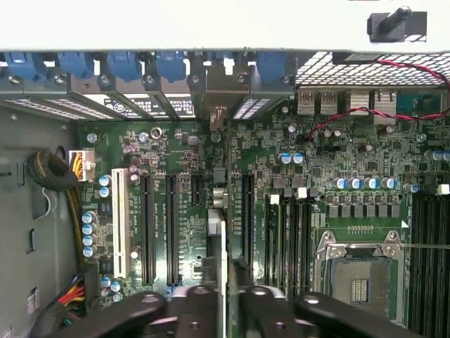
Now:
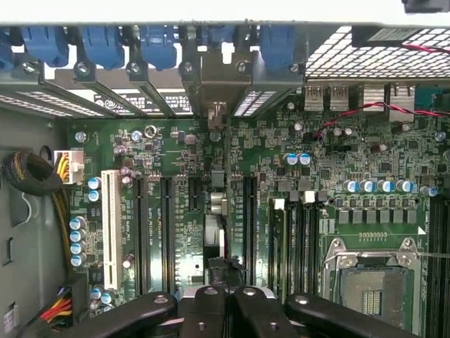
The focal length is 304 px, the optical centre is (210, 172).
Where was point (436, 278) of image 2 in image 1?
[418, 267]
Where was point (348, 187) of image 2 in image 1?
[338, 184]
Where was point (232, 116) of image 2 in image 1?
[232, 119]
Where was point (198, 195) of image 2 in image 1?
[200, 192]
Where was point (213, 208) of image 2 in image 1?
[215, 202]
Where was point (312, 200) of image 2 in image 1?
[305, 196]
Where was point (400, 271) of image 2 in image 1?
[385, 261]
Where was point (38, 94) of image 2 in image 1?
[62, 101]
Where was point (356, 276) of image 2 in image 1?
[345, 266]
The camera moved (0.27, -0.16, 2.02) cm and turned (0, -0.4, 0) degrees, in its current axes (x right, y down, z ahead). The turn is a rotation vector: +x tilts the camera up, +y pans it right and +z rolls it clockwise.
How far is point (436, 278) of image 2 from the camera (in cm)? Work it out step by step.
Match in image 1: (418, 267)
Lens distortion: small
Corrected for the turn = (418, 267) rotated by (0, 0.4, 0) degrees = (421, 267)
Disparity in x = 421 - 436 = -15 px
Pixels from centre = 421 - 210 = 211 px
Depth = (focal length · move right - pixels from centre · move ahead) / disparity = (304 · 0.27 - 211 · 2.02) / (-15) = (82.08 - 426.22) / (-15) = -344.14 / (-15) = 22.9 cm
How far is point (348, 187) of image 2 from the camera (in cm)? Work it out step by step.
Match in image 1: (338, 184)
Lens distortion: small
Corrected for the turn = (338, 184) rotated by (0, 0.4, 0) degrees = (341, 184)
Disparity in x = 341 - 348 = -7 px, too small to triangulate
Depth ≈ 22.1 cm
